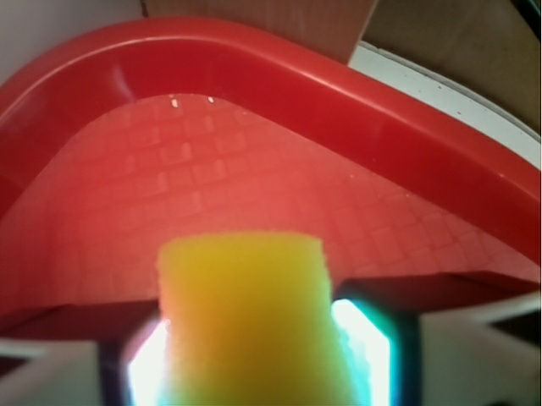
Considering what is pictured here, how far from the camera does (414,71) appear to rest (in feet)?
0.356

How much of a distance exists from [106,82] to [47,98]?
1.8 cm

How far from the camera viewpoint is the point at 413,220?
0.084m

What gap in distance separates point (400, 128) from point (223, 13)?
0.062 metres

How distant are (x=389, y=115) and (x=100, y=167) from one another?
8.6cm

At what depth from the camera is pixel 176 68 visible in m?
0.087

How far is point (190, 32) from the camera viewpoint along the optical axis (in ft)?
0.260

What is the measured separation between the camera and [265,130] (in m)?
0.091

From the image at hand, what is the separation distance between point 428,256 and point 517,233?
2.8cm

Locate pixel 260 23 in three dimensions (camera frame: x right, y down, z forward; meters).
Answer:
(0.001, -0.053, 0.079)

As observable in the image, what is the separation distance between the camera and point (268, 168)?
0.087 metres

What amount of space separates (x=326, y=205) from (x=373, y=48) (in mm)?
74

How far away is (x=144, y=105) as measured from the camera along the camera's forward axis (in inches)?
3.62

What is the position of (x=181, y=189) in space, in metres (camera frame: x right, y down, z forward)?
(-0.023, -0.005, 0.084)

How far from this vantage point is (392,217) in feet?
0.276

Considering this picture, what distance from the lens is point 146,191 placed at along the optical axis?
0.275ft

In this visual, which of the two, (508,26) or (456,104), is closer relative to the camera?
(508,26)

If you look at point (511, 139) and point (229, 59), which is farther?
point (511, 139)

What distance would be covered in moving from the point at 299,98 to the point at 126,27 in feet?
0.185

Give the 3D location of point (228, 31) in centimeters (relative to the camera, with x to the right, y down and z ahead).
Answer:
(-0.9, -5.2, 8.0)

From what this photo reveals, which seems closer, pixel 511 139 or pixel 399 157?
pixel 399 157
